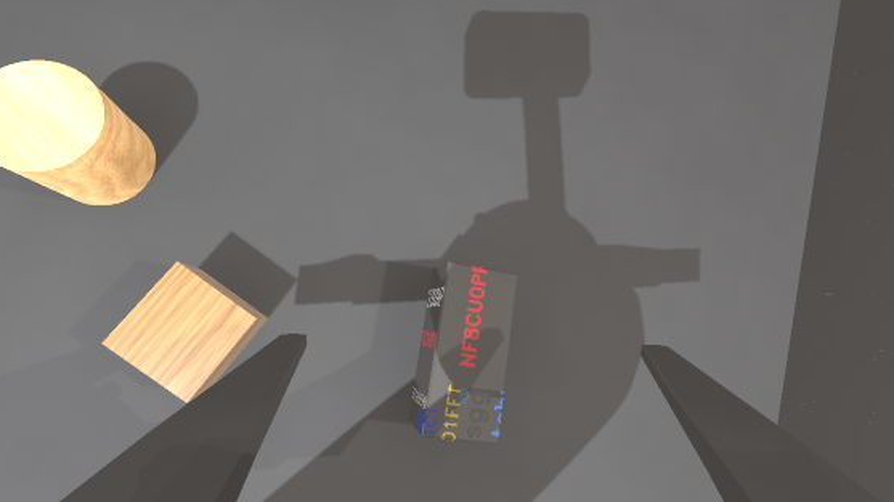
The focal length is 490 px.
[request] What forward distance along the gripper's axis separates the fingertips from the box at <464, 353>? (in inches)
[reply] 1.3 inches forward.
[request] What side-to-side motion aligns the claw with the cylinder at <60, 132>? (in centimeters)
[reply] From here, 12.6 centimeters left.
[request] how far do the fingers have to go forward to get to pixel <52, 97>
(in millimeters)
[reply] About 33 millimeters along the axis.
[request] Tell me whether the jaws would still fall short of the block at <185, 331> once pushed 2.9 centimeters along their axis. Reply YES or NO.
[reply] NO
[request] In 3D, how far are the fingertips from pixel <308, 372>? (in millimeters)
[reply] It's 88 millimeters.
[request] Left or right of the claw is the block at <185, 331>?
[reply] Left for the block at <185, 331>.
